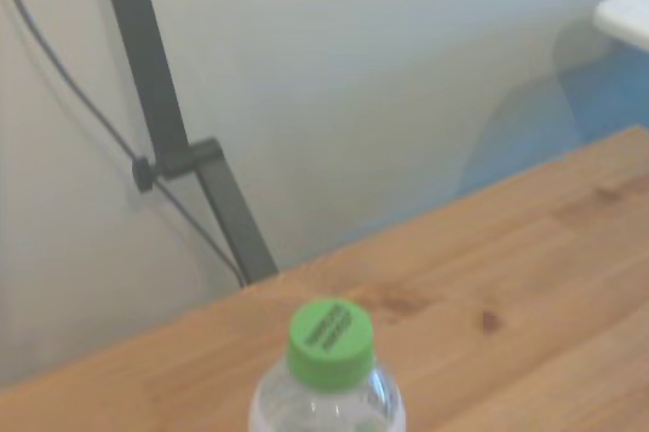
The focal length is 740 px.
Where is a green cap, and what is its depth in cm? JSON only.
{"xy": [332, 332], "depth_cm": 26.4}
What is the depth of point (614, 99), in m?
1.280
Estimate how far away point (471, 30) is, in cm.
97.6
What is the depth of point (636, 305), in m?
0.520
